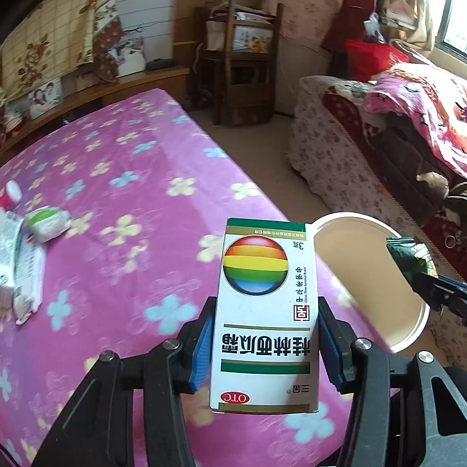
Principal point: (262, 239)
Prompt: quick one: x, y, z of the rainbow ball from the camera in millimetres? axes x right, y up, z backward.
Response: (-4, -9, -111)

